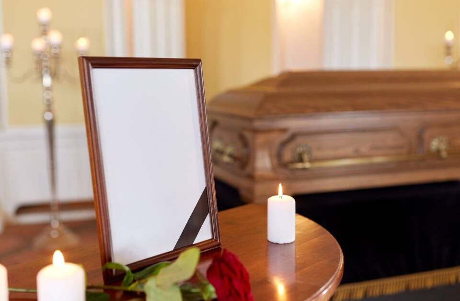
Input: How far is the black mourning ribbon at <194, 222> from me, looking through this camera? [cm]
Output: 121.8 cm
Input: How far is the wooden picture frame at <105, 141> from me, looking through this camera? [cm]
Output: 111.7 cm
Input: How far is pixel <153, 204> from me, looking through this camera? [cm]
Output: 117.0 cm
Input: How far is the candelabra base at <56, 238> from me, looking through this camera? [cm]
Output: 392.1 cm
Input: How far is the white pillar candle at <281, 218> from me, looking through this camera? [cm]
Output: 127.4 cm
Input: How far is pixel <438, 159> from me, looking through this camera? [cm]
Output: 252.3 cm
